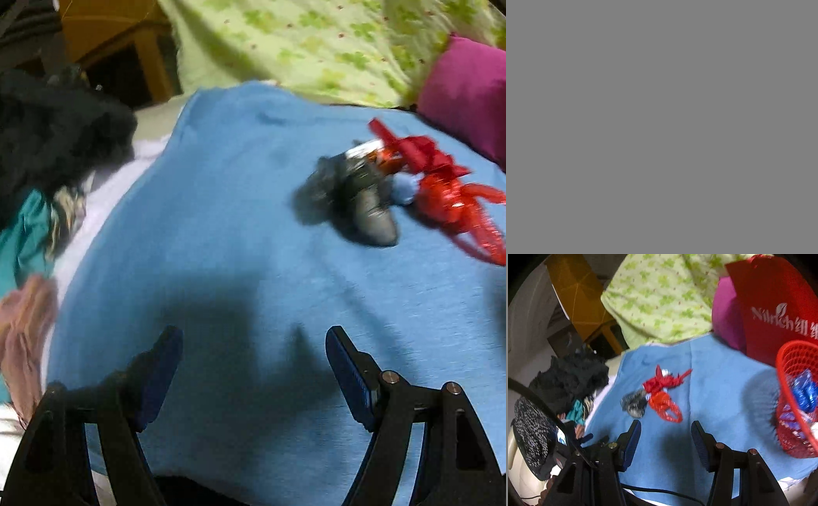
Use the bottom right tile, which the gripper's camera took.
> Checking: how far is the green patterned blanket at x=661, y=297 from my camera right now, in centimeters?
78.6 cm.
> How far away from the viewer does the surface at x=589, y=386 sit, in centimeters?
69.8 cm.
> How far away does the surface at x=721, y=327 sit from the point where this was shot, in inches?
16.9 in.
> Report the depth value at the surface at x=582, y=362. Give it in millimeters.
780 mm.
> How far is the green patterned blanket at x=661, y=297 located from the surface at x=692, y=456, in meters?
1.100 m.
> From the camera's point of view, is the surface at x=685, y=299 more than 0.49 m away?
Yes.
